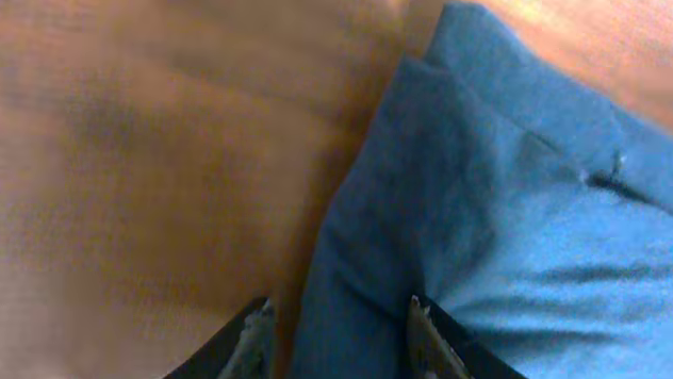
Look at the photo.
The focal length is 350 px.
Quick one: depth of point (x=226, y=161)? (Unit: m) Number only.
=> 0.089
How far from the camera would you say point (x=110, y=364) is? (Unit: m) Number only.
=> 0.084
Distance of point (x=235, y=352) from camera < 0.03 metres? (Y/N)
=> N
For this photo, is point (x=591, y=122) or point (x=362, y=134) closer to the camera?
=> point (x=362, y=134)
Could you estimate how far point (x=181, y=171) is from the camera? (Unit: m) Number only.
=> 0.085
Estimate how far from the lens point (x=528, y=71) is. (Unit: m) Number only.
=> 0.127
